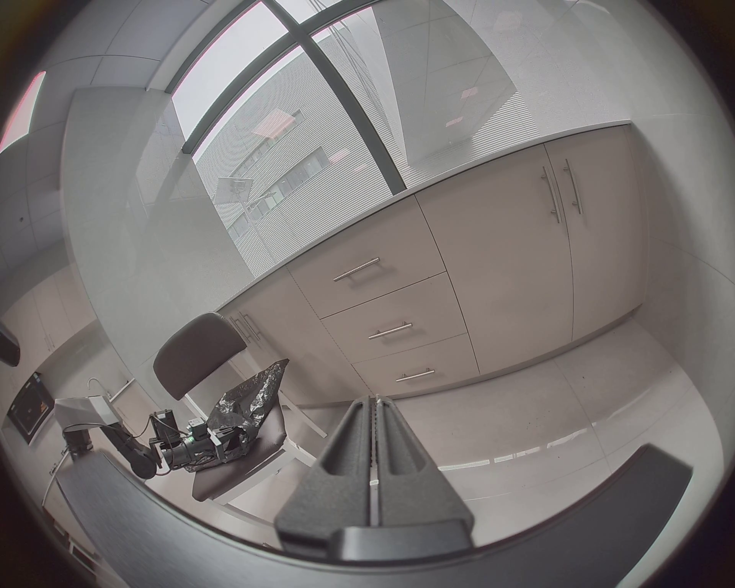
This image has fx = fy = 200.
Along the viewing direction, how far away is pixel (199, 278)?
98.4 cm
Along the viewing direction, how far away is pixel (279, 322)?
73.8 cm
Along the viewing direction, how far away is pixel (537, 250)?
42.2 cm
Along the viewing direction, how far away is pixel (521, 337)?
54.3 cm
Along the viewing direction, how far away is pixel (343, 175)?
87.4 cm
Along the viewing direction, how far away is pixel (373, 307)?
61.3 cm
